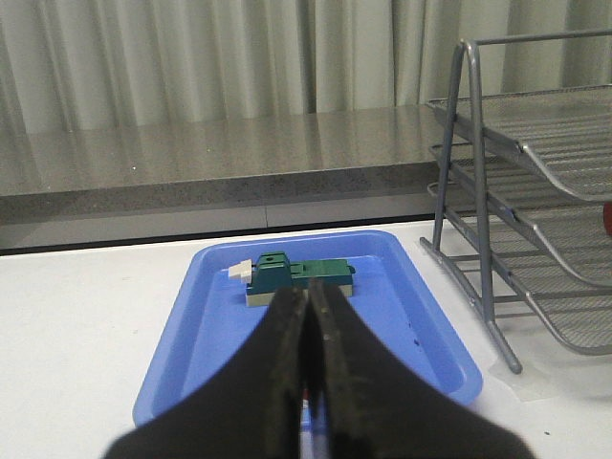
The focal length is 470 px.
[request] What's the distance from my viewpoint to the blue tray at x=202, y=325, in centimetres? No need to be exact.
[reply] 49 cm
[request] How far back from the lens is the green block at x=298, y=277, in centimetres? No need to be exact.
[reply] 52 cm
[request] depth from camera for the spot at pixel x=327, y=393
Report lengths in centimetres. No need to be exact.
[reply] 8 cm
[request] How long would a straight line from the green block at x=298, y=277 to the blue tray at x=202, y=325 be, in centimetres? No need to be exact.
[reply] 11 cm
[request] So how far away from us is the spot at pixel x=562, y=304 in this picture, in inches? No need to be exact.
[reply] 18 in
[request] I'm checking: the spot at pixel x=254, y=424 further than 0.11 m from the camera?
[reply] no
